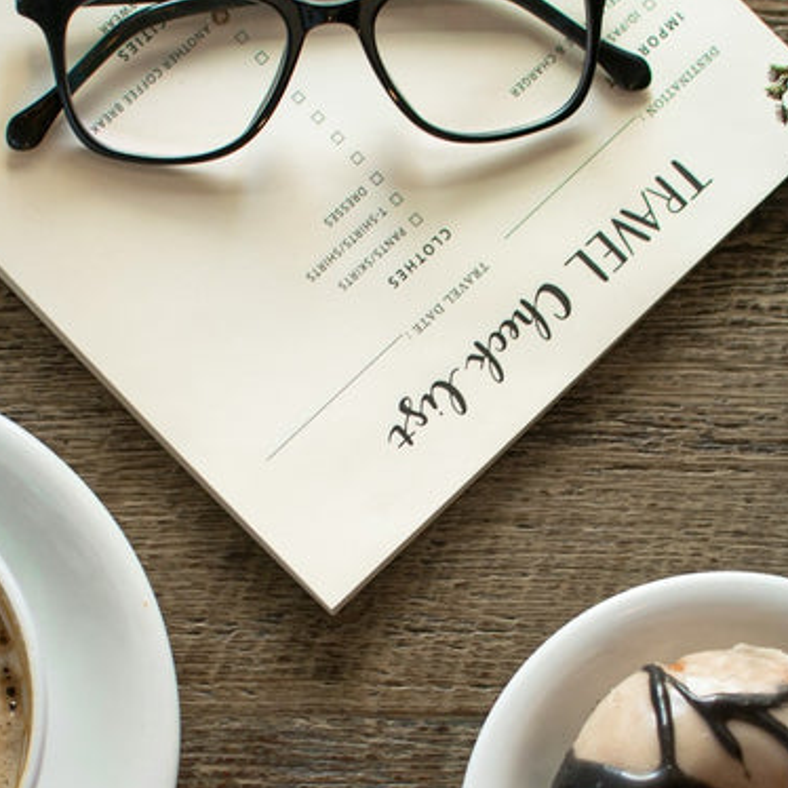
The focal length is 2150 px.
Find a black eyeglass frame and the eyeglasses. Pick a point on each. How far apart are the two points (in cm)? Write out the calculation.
Black eyeglass frame: at (325, 11), depth ~ 47.8 cm
Eyeglasses: at (255, 34), depth ~ 48.9 cm
Difference in the image plane ~ 1.6 cm
Depth difference = 48.9 - 47.8 = 1.1 cm
Straight-line distance = sqrt(difference in the image plane**2 + depth difference**2) = sqrt(1.6**2 + 1.1**2) = 1.9 cm
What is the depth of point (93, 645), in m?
0.459
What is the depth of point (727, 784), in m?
0.449
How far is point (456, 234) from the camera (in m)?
0.488
